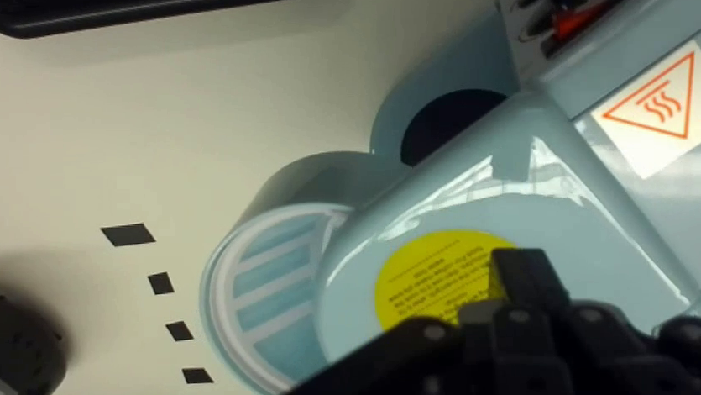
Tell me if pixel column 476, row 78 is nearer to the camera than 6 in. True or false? False
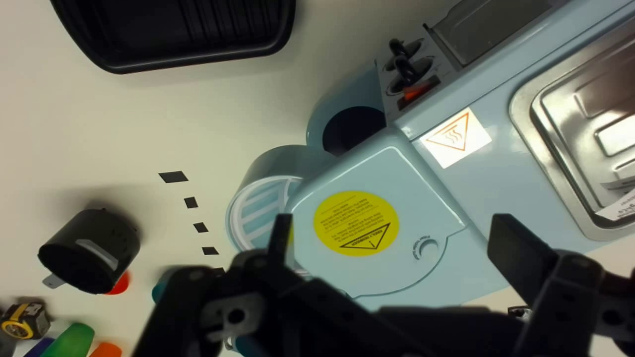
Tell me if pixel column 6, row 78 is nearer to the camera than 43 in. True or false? True
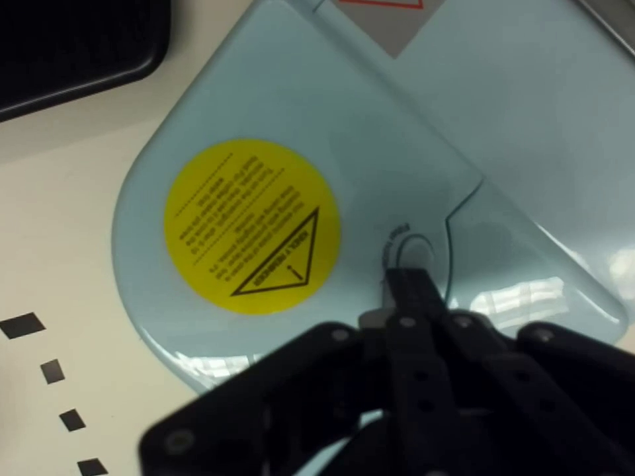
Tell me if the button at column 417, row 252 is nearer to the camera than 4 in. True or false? False
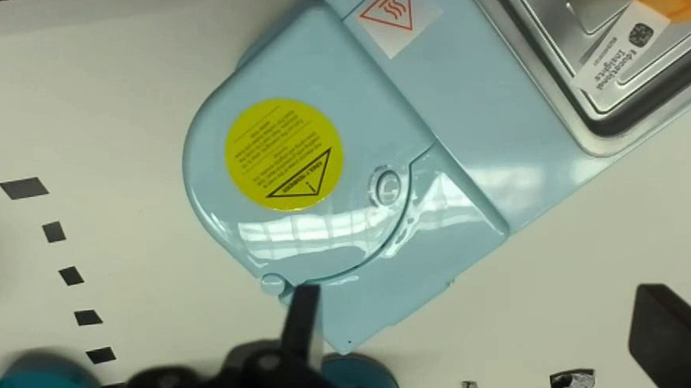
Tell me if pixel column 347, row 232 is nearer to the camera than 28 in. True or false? True
